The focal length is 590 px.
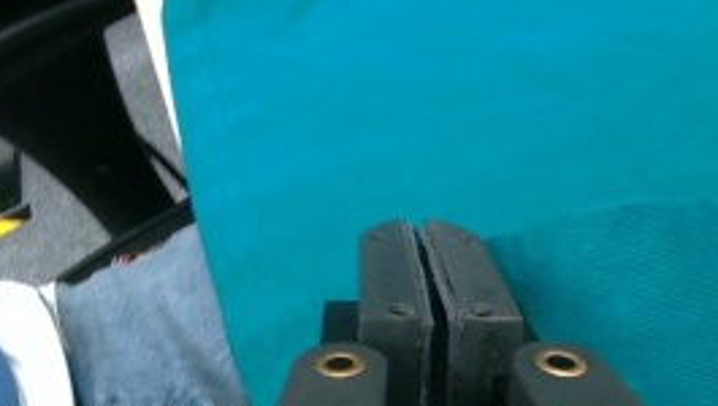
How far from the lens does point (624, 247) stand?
0.449 feet

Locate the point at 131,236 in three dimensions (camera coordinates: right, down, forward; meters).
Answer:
(-0.174, 0.026, 0.448)

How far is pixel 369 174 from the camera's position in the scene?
18.3 cm

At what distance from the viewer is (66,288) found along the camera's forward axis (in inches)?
12.55

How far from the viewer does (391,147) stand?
18.7cm

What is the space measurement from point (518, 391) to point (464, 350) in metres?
0.012

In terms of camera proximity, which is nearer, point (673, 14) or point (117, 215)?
point (673, 14)

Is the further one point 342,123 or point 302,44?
point 302,44

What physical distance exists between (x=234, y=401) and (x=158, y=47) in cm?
15.4

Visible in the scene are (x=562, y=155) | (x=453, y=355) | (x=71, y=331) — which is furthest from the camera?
(x=71, y=331)

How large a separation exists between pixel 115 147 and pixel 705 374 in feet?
1.334

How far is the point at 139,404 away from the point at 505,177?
0.619 ft

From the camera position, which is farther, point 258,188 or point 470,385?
point 258,188

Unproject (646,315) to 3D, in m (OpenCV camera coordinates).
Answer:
(0.064, 0.025, 0.130)

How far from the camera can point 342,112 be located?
20.1 cm

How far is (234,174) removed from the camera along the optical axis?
0.199 meters

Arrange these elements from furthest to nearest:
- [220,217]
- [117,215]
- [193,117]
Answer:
1. [117,215]
2. [193,117]
3. [220,217]

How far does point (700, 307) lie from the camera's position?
0.426 ft

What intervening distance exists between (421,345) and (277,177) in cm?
12.2

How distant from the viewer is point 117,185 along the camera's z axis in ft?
1.477

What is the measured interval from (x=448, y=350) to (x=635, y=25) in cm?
15.2

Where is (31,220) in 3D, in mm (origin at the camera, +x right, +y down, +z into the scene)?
(-625, 34, 1119)

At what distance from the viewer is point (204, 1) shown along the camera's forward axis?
0.839 ft
